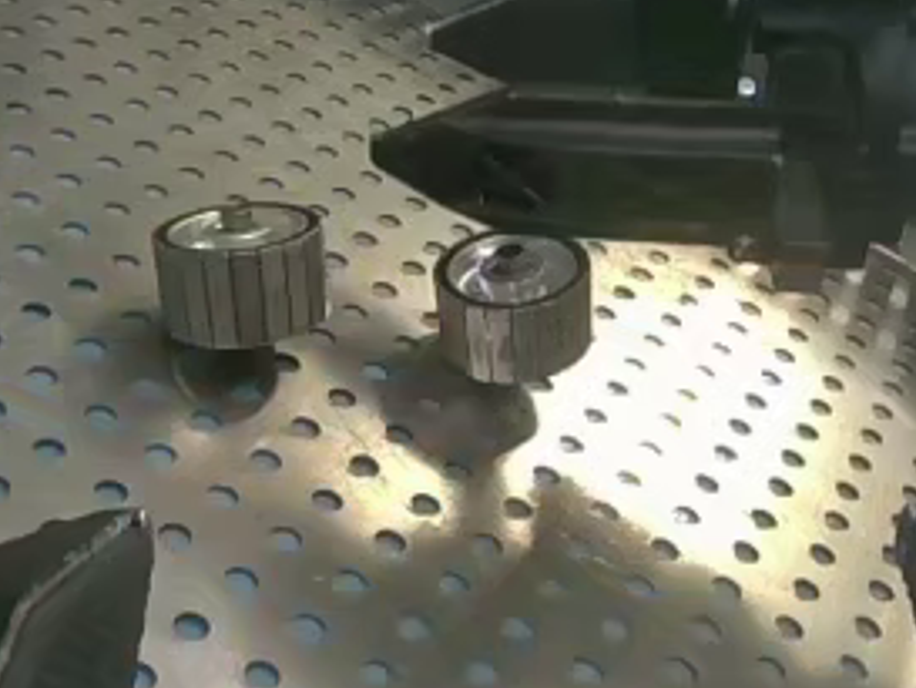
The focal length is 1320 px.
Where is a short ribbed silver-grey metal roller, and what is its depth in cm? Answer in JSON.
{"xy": [239, 270], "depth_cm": 26.2}
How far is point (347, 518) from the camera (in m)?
0.254
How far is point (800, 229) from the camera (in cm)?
25.0
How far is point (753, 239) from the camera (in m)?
0.255
